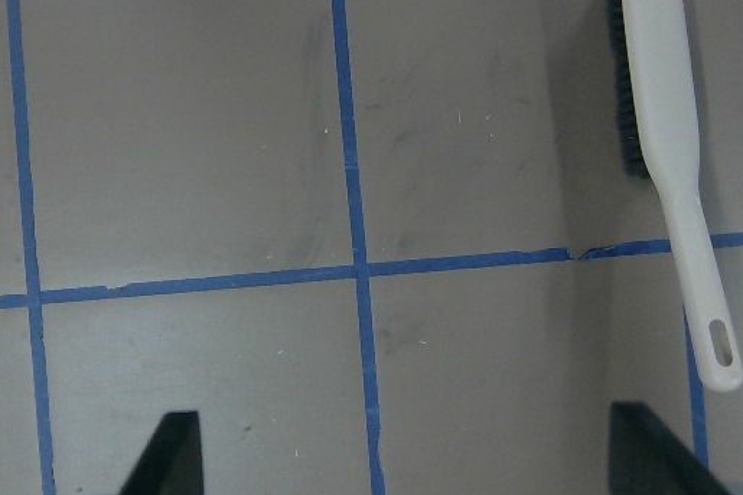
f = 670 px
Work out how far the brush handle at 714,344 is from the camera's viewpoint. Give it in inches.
16.3 inches
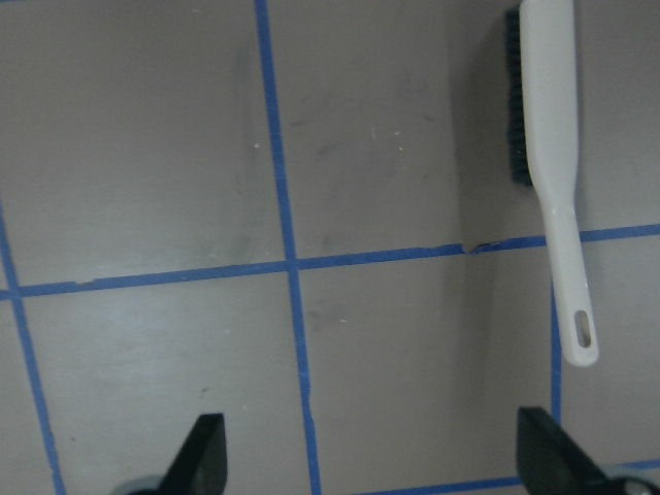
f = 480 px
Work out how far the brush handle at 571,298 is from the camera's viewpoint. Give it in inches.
14.0 inches
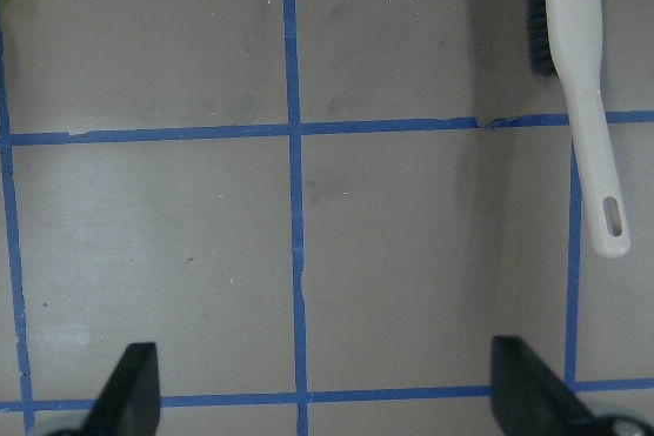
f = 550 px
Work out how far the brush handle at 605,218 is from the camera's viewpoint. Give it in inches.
14.8 inches
